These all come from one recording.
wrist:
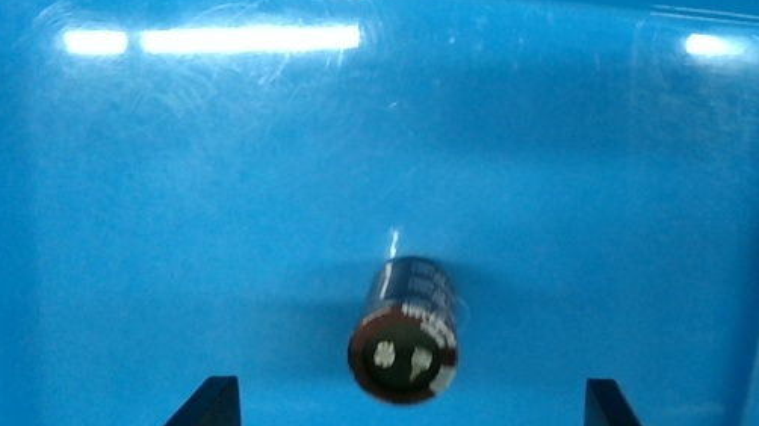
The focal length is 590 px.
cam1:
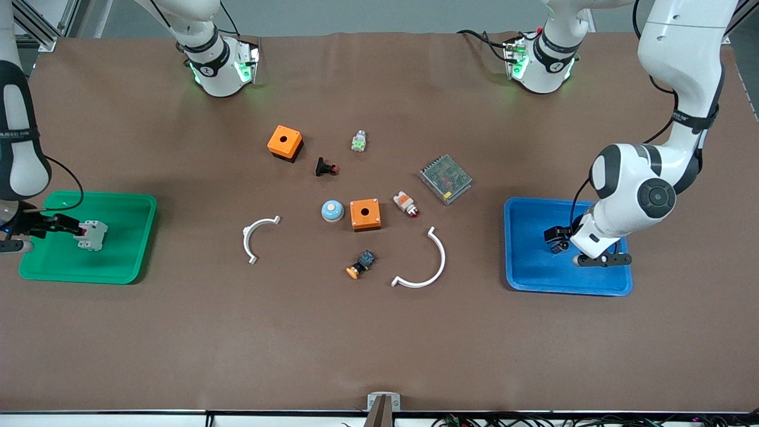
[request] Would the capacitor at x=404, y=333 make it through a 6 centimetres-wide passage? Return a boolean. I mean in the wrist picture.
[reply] true
